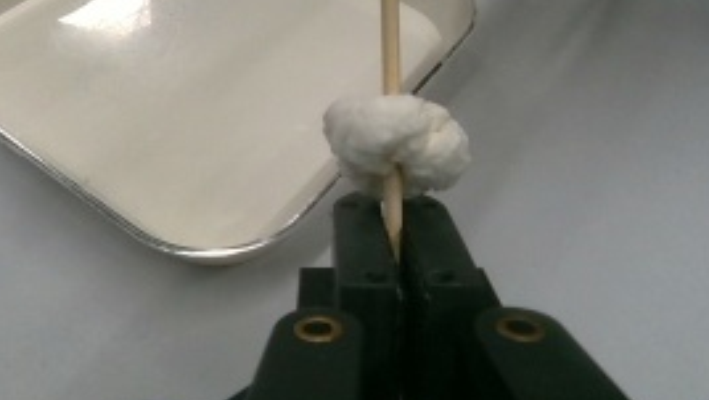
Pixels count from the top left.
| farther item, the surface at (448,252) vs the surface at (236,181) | the surface at (236,181) |
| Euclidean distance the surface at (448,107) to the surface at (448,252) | 12 cm |
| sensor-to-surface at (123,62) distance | 19 cm |
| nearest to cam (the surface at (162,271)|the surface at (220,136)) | the surface at (162,271) |
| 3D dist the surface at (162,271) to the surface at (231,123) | 5 cm |
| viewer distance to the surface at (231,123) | 18 cm |
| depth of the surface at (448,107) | 20 cm |
